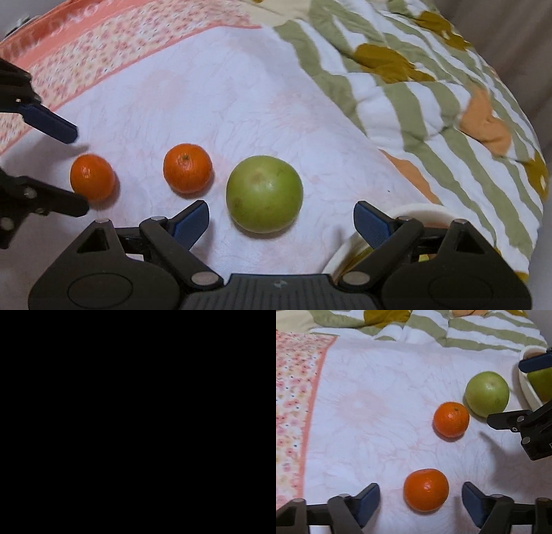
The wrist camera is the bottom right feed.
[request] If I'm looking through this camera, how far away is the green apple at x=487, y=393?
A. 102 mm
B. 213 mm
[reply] B
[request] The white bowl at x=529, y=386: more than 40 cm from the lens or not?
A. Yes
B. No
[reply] B
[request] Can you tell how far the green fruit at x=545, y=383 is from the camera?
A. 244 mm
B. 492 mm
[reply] A
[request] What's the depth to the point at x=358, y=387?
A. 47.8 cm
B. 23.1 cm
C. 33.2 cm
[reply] B
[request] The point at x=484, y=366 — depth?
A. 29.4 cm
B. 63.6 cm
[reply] A
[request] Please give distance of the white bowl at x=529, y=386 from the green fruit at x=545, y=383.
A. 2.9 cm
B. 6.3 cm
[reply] A
